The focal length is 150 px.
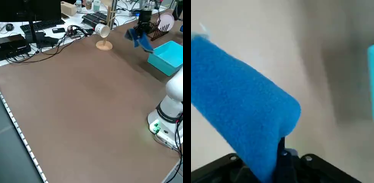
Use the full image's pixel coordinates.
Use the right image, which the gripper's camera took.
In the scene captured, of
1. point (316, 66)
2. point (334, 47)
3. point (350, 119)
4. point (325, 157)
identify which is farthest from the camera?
point (325, 157)

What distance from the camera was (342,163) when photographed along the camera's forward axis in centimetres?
51.4

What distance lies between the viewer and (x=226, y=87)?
126mm

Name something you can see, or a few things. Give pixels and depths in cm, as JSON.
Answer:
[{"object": "rag", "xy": [234, 103], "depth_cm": 12.3}]

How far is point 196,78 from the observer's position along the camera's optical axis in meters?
0.128

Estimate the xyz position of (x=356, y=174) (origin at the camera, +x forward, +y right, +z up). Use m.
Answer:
(0.533, 0.272, -0.305)

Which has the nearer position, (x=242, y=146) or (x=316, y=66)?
(x=242, y=146)

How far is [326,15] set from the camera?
324 millimetres

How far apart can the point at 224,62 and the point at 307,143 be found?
0.422 meters

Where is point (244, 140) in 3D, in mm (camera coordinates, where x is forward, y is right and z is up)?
(114, -30, -38)

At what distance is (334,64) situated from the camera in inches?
14.49

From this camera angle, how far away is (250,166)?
8.8 cm

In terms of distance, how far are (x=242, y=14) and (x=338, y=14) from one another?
0.213m

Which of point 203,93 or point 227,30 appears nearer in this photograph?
point 203,93

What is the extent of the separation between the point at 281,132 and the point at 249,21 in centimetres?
29.5

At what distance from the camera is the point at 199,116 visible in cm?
47.6

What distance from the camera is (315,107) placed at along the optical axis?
0.427m

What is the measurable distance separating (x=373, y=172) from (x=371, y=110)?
0.276 metres
